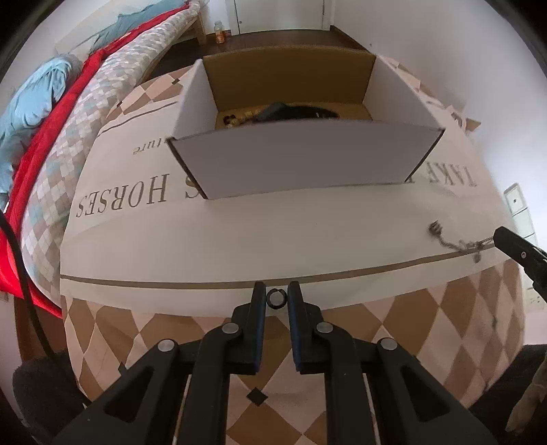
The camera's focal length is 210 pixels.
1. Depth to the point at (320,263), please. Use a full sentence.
The camera is separated from the point at (320,263) by 5.6 inches.
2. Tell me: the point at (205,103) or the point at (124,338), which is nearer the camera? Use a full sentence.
Of the point at (124,338) and the point at (205,103), the one nearer the lens is the point at (124,338).
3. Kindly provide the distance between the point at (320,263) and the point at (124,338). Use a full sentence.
The point at (124,338) lies at a distance from the point at (320,263) of about 6.8 inches.
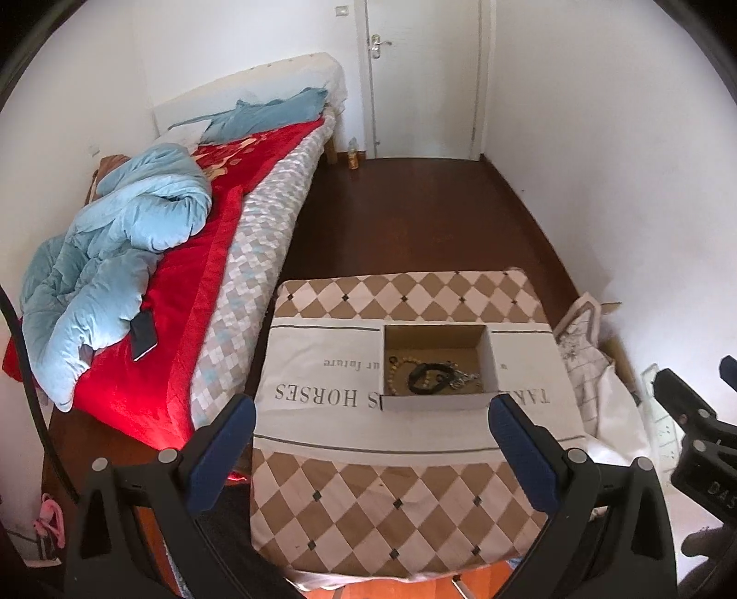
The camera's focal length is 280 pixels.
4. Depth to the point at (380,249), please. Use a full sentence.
The camera is separated from the point at (380,249) by 53.5 inches.
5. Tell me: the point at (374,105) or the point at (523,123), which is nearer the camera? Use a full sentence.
Of the point at (523,123) and the point at (374,105), the one nearer the lens is the point at (523,123).
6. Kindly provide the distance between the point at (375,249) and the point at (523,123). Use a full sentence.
The point at (523,123) lies at a distance from the point at (375,249) of about 48.2 inches.
